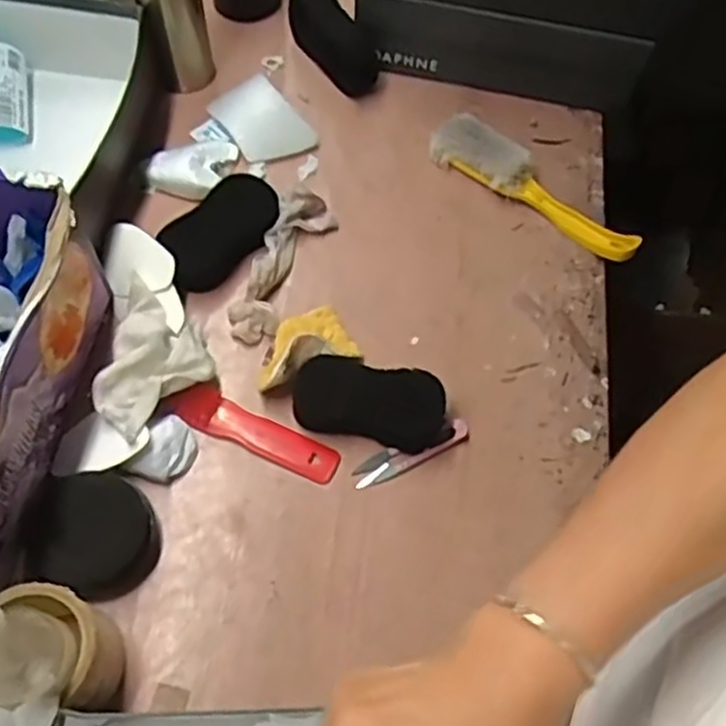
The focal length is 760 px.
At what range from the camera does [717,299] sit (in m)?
1.433

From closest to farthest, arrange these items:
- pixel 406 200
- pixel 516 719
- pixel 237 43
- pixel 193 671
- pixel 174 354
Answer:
pixel 516 719, pixel 193 671, pixel 174 354, pixel 406 200, pixel 237 43

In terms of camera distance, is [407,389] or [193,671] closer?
[193,671]

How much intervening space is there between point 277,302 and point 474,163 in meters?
0.236

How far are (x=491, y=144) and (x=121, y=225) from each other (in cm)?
35.9

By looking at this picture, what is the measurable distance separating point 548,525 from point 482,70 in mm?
477

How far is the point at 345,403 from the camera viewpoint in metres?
0.642

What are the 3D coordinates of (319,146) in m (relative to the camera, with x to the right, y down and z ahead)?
(-0.044, -0.218, 0.782)

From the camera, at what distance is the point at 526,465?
641 millimetres

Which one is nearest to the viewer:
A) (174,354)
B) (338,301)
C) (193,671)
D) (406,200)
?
(193,671)

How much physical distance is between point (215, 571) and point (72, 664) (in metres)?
0.134

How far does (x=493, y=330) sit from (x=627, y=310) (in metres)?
0.462

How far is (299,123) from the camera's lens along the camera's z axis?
77.7 centimetres

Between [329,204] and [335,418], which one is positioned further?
[329,204]

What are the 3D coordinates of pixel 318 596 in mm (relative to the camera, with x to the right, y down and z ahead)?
(-35, 181, 583)

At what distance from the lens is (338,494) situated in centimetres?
62.4

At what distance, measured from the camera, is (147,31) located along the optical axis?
2.450 feet

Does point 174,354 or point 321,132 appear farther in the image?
point 321,132

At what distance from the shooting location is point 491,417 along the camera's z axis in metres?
0.653

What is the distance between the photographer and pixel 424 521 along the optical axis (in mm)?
614

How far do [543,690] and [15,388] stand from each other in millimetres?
403

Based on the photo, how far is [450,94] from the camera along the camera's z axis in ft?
2.713

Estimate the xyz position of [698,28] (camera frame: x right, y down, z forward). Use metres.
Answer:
(0.387, -0.385, 0.898)
